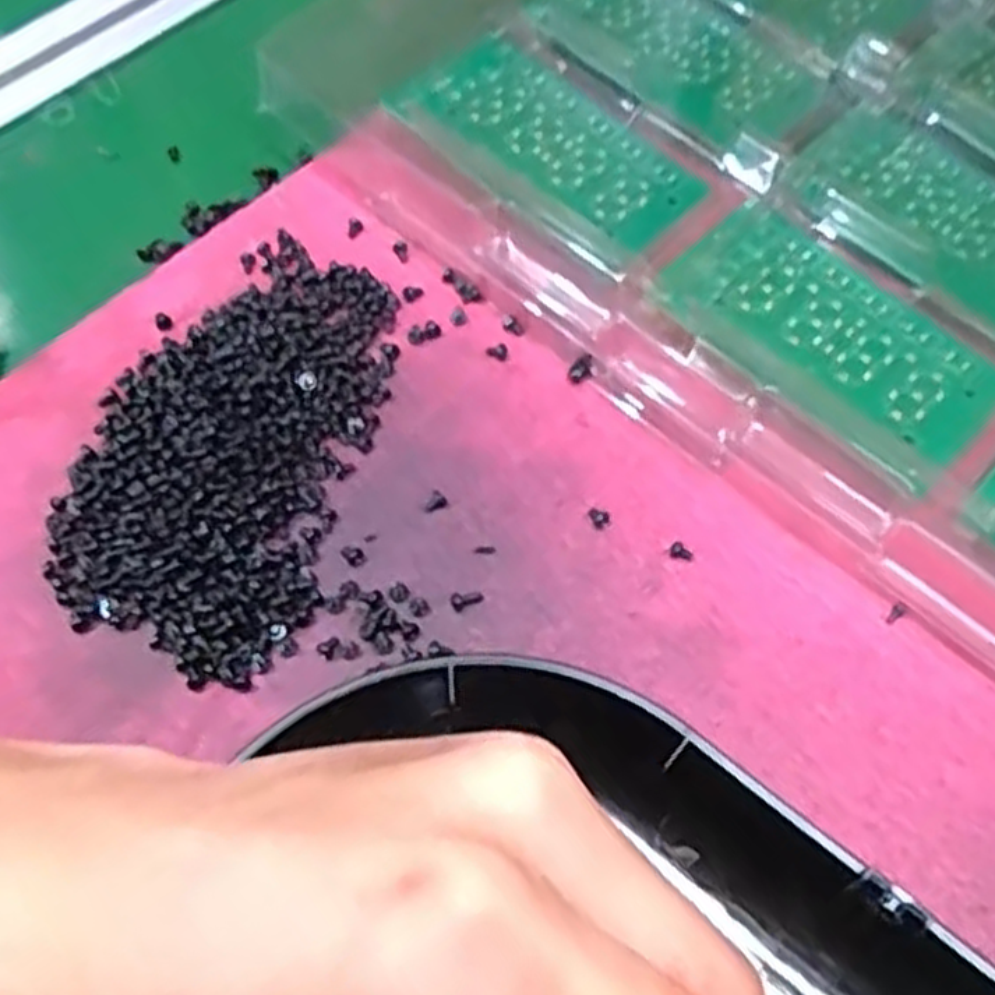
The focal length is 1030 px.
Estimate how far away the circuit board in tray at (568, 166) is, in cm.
34.6
